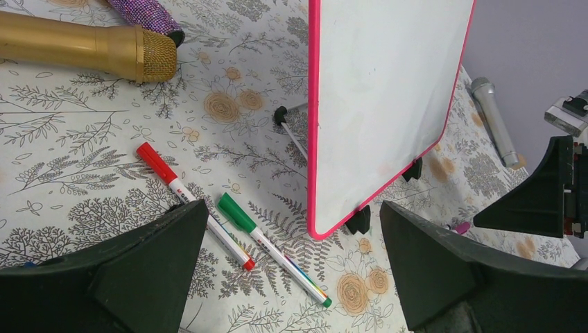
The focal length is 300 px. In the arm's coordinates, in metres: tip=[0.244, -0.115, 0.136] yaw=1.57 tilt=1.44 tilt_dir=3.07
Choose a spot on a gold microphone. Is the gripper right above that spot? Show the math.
Gold microphone: at (83, 50)
Where the gripper would land: (215, 263)
Offset right in the image ≈ -0.139 m
Offset up in the image ≈ 0.143 m
Image right, in the arm's axes = (cos(yaw), sin(yaw)) = (cos(1.57), sin(1.57)) = (0.001, 1.000)
Image up, in the arm's axes = (-sin(yaw), cos(yaw)) = (-1.000, 0.001)
Move = offset right × image right + offset up × image up = -0.139 × (0.001, 1.000) + 0.143 × (-1.000, 0.001) = (-0.143, -0.139) m
New position = tip + move = (0.244, -0.115) + (-0.143, -0.139) = (0.101, -0.254) m
Length of the move = √((-0.143)² + (-0.139)²) = 0.199 m
Lined up (within 0.02 m)? 0.199 ≥ 0.02, so no
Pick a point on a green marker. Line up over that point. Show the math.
Green marker: at (270, 250)
Where the gripper would land: (215, 263)
Offset right in the image ≈ 0.046 m
Offset up in the image ≈ 0.016 m
Image right, in the arm's axes = (cos(yaw), sin(yaw)) = (cos(1.57), sin(1.57)) = (0.001, 1.000)
Image up, in the arm's axes = (-sin(yaw), cos(yaw)) = (-1.000, 0.001)
Move = offset right × image right + offset up × image up = 0.046 × (0.001, 1.000) + 0.016 × (-1.000, 0.001) = (-0.016, 0.046) m
New position = tip + move = (0.244, -0.115) + (-0.016, 0.046) = (0.228, -0.069) m
Length of the move = √((-0.016)² + 0.046²) = 0.049 m
Already lined up (within 0.02 m)? 0.049 ≥ 0.02, so no
